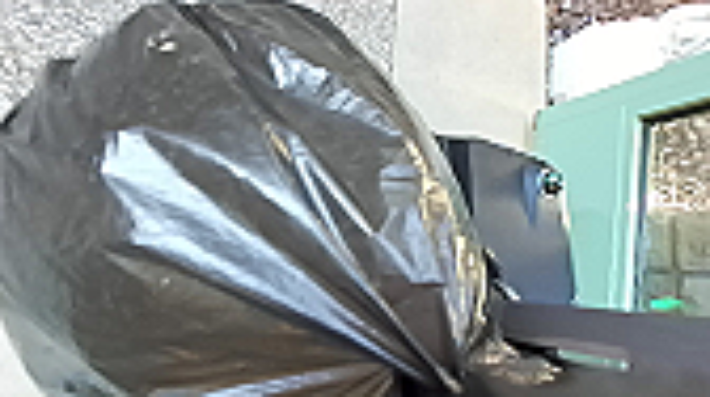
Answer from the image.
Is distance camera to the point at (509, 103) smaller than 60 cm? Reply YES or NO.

NO.

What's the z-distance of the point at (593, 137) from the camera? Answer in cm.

98.2 cm.

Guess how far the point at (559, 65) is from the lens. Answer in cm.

124.6 cm.

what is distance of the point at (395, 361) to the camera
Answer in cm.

12.9 cm.

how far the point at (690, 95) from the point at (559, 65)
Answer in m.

0.473 m.

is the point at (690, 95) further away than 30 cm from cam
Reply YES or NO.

YES.

